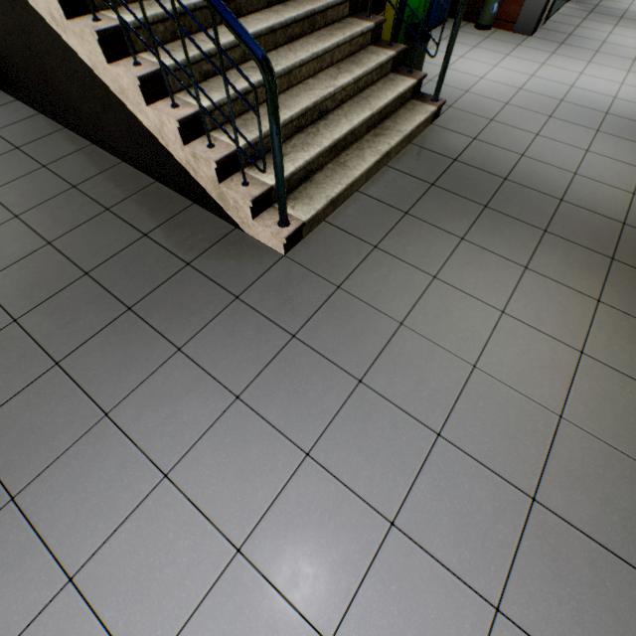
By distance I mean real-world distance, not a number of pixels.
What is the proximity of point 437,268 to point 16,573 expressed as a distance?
9.20ft

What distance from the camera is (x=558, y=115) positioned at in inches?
144

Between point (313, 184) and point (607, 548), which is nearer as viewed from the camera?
point (607, 548)

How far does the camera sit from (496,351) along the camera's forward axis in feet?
6.51

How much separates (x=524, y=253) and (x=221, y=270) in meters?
2.30

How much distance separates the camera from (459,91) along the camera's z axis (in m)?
3.94

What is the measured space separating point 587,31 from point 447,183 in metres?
5.27

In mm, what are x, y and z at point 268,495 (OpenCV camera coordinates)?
(-238, 859, 1539)

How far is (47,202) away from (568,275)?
13.8ft

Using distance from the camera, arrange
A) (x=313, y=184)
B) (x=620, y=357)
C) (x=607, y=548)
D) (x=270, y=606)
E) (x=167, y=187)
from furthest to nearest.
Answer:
(x=167, y=187) > (x=313, y=184) > (x=620, y=357) > (x=607, y=548) > (x=270, y=606)

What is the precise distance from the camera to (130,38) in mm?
2150

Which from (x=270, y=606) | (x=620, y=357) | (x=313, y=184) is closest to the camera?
(x=270, y=606)

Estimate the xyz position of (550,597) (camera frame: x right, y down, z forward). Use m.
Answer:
(0.98, 1.19, 1.35)

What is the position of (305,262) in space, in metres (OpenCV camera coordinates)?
(-0.09, -0.41, 2.36)

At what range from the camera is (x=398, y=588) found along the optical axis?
1.36 meters

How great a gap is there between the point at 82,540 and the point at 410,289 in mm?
2242

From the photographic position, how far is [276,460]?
5.33 ft

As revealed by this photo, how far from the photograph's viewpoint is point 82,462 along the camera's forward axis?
161 cm

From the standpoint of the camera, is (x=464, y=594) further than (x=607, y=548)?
No

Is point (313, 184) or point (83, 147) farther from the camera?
point (83, 147)

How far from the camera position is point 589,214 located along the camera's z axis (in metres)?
2.71

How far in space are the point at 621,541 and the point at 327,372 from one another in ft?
5.15

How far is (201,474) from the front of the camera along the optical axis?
1585 mm
